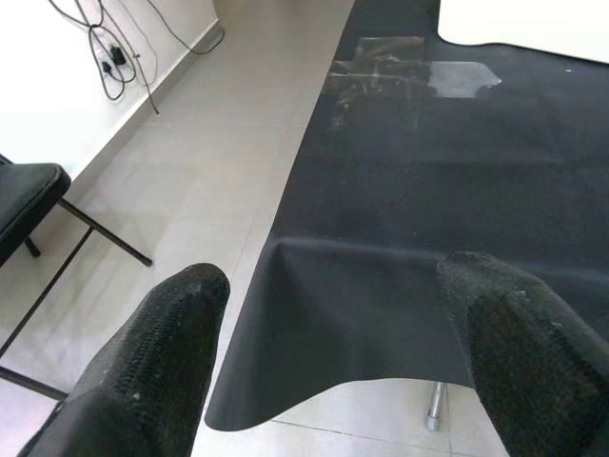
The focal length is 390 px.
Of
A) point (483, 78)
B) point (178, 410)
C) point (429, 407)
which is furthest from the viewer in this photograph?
point (429, 407)

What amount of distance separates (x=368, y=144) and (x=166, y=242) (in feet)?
3.182

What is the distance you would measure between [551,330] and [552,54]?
0.454m

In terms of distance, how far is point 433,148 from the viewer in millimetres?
320

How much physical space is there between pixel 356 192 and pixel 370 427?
2.168ft

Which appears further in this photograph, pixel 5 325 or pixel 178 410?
pixel 5 325

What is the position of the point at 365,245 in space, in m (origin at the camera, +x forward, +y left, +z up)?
(0.262, -0.040, -0.011)

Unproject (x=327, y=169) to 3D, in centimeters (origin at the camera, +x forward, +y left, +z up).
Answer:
(31.3, -1.7, 4.8)

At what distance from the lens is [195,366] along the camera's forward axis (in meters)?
0.076

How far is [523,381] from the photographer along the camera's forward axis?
0.218 ft

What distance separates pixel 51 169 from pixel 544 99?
940 millimetres

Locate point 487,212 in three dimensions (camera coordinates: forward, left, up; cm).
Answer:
(26.6, -12.6, 1.1)

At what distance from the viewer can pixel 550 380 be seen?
61 millimetres

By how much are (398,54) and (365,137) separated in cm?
16.7

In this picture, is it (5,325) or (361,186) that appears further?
(5,325)

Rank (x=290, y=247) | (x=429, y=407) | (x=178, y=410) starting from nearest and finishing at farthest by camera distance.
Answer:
(x=178, y=410), (x=290, y=247), (x=429, y=407)

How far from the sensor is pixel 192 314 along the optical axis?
3.06 inches

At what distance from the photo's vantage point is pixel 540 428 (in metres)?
0.063

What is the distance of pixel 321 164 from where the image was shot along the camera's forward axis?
0.319 metres

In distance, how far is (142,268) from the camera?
111.3 centimetres

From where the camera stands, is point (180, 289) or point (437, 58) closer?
point (180, 289)

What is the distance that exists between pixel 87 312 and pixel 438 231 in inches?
41.22

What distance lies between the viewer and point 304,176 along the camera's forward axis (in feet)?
1.020
